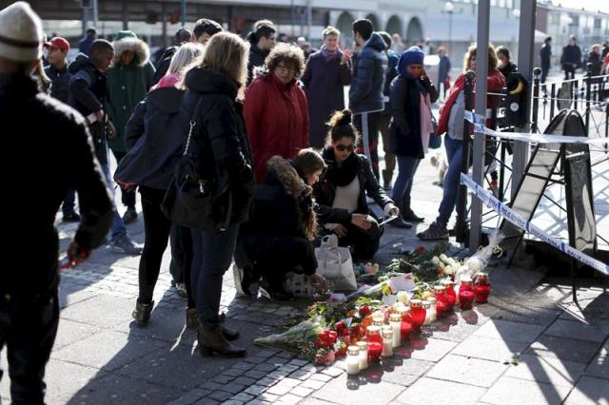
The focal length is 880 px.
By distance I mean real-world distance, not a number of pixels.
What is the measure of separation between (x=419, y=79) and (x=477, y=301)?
3225mm

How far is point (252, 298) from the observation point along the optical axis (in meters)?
6.17

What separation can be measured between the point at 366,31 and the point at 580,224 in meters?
4.62

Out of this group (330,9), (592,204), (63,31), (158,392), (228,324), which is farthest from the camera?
(330,9)

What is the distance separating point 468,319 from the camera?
18.4 feet

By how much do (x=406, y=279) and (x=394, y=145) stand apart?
276 cm

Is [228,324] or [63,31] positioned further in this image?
[63,31]

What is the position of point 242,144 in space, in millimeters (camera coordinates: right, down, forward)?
(-341, -315, 4793)

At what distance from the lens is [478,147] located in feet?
23.0

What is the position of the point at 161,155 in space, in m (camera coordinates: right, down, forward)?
(-0.88, -0.29, 5.39)

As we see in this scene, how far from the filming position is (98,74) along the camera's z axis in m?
8.05

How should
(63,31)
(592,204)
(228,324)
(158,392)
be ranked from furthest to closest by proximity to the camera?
1. (63,31)
2. (592,204)
3. (228,324)
4. (158,392)

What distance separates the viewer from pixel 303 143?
6.83 meters

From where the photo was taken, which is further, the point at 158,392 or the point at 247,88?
the point at 247,88

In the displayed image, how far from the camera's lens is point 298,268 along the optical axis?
607 cm

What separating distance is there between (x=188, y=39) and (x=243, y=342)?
4304 mm

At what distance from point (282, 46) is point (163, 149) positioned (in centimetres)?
151

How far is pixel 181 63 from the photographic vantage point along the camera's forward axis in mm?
5512

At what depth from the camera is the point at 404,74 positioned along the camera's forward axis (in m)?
8.51

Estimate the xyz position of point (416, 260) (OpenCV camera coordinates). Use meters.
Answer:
(0.88, 0.46, 6.88)

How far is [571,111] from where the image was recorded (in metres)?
6.64

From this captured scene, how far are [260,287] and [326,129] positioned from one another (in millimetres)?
4032

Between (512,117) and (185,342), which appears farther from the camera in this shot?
(512,117)
